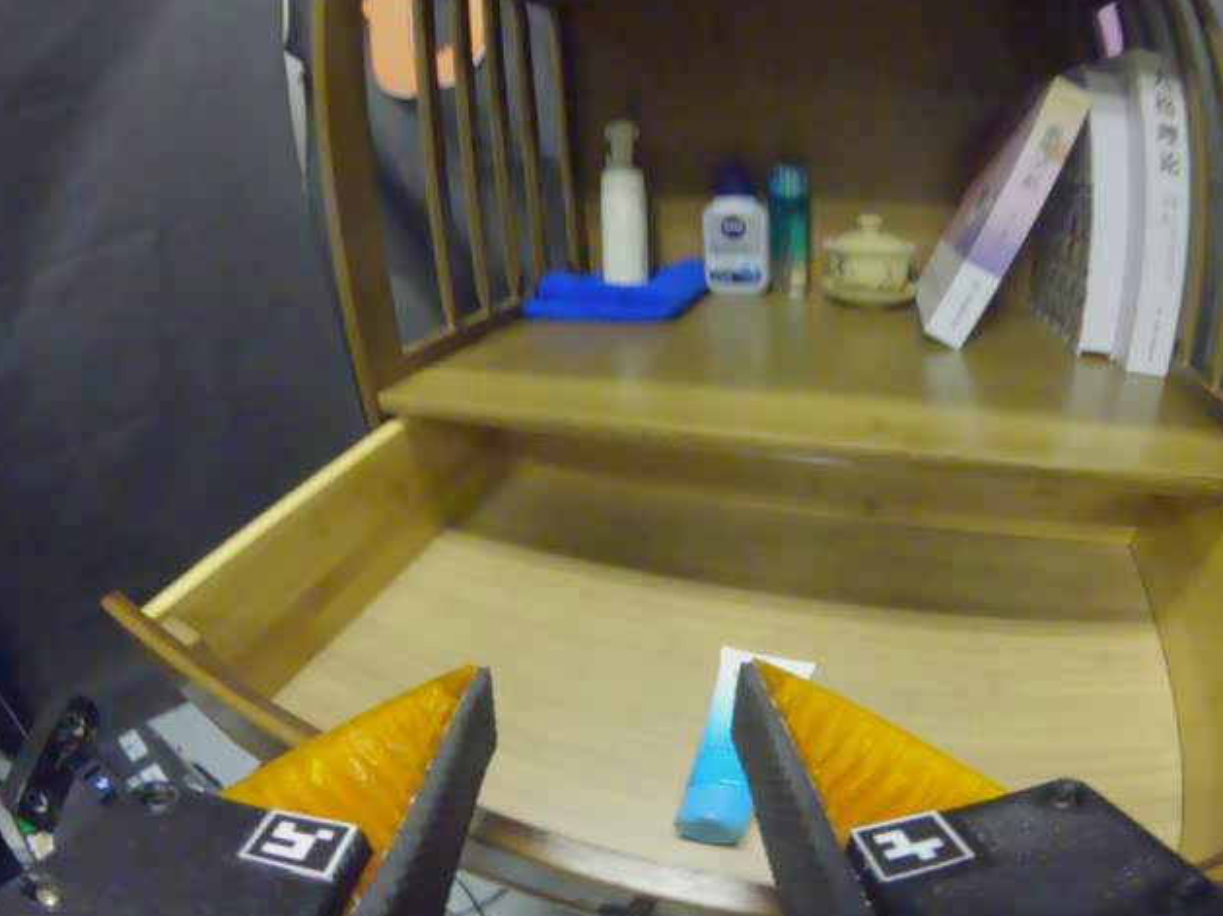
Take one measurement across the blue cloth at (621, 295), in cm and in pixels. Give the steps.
True size ≈ 16.2 cm
Endpoints: (523, 306), (705, 286)
Size in the image = √((705 - 523)² + (306 - 286)²) = 183 px
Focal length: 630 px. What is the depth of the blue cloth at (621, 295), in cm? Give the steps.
Distance from the camera = focal length × true size / size in the image = 630 × 16.2 / 183 = 55.8 cm
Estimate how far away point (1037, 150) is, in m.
0.309
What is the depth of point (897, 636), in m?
0.307
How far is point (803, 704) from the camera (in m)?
0.120
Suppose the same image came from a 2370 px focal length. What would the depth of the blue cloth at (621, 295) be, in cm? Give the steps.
Distance from the camera = focal length × true size / size in the image = 2370 × 16.2 / 183 = 209.8 cm
